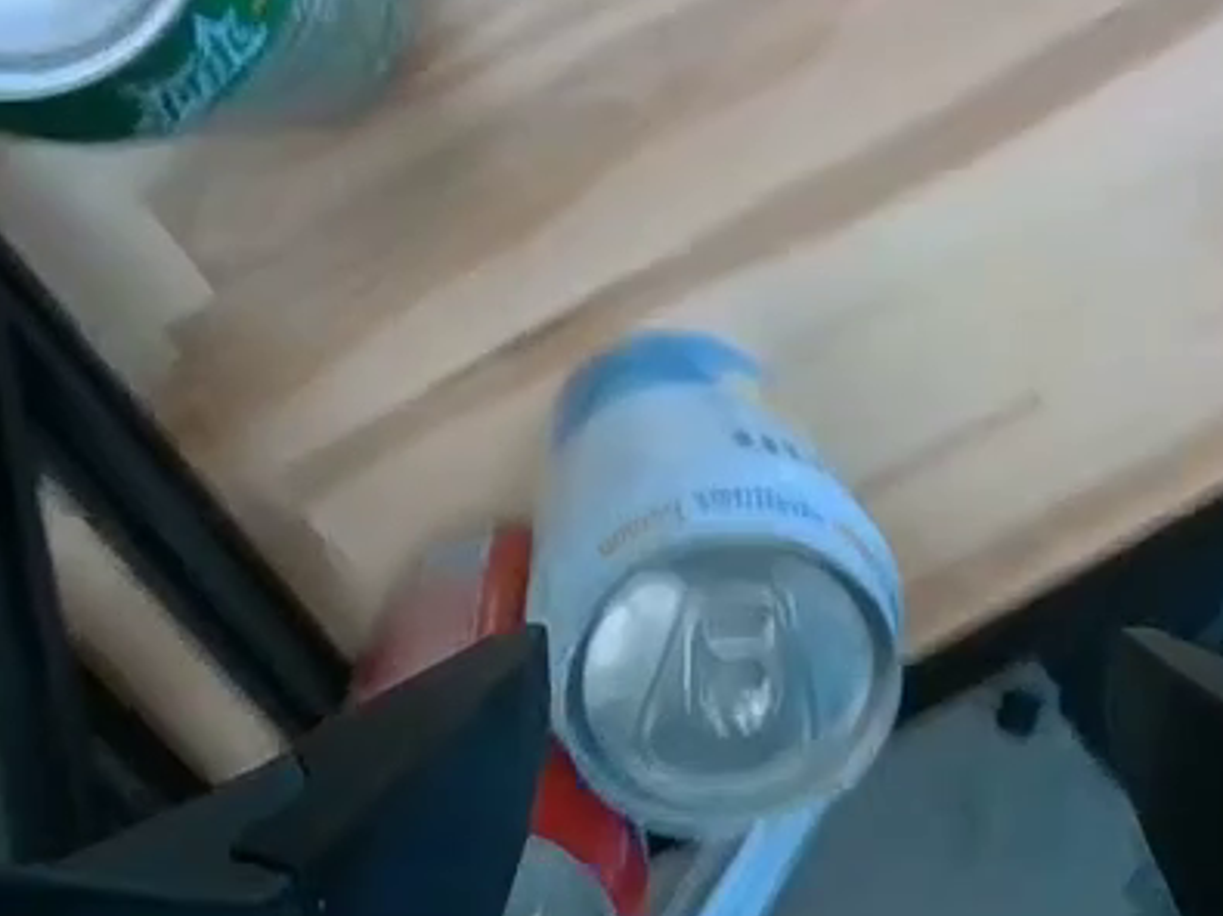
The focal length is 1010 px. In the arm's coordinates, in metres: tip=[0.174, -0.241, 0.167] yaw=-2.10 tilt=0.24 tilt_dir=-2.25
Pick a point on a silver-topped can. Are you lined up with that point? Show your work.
Silver-topped can: at (713, 567)
Spot straight below the gripper: (729, 506)
Error right in the image ~ -0.005 m
Error up in the image ~ -0.006 m
Image right, in the arm's axes = (cos(yaw), sin(yaw)) = (cos(-2.10), sin(-2.10)) = (-0.505, -0.863)
Image up, in the arm's axes = (-sin(yaw), cos(yaw)) = (0.863, -0.505)
Move = error right * image right + error up * image up = -0.005 * (-0.505, -0.863) + (-0.006) * (0.863, -0.505) = (-0.003, 0.007) m
Goal = tip + move = (0.174, -0.241) + (-0.003, 0.007) = (0.171, -0.234) m
Length of the move = sqrt((-0.003)**2 + 0.007**2) = 0.008 m
Lined up (within 0.02 m)? 0.008 < 0.02, so yes
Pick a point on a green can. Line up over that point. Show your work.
Green can: at (88, 32)
Spot straight below the gripper: (729, 506)
Error right in the image ~ -0.074 m
Error up in the image ~ 0.065 m
Image right, in the arm's axes = (cos(yaw), sin(yaw)) = (cos(-2.10), sin(-2.10)) = (-0.505, -0.863)
Image up, in the arm's axes = (-sin(yaw), cos(yaw)) = (0.863, -0.505)
Move = error right * image right + error up * image up = -0.074 * (-0.505, -0.863) + 0.065 * (0.863, -0.505) = (0.093, 0.031) m
Goal = tip + move = (0.174, -0.241) + (0.093, 0.031) = (0.267, -0.210) m
Length of the move = sqrt(0.093**2 + 0.031**2) = 0.098 m
Already lined up (within 0.02 m)? 0.098 >= 0.02, so no
